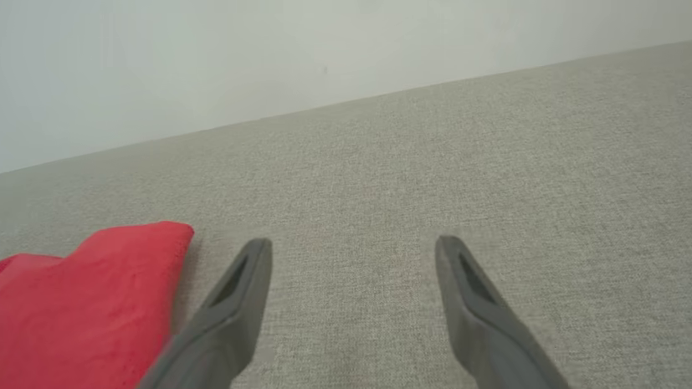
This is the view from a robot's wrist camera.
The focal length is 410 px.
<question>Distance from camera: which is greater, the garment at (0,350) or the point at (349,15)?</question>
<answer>point at (349,15)</answer>
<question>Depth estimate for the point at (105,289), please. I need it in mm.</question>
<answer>200</answer>
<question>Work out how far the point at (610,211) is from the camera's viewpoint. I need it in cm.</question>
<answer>20.2</answer>
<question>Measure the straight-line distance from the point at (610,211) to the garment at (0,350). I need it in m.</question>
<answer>0.295</answer>
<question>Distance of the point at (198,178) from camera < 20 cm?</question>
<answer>No.</answer>
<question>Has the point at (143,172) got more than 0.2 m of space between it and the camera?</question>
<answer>Yes.</answer>
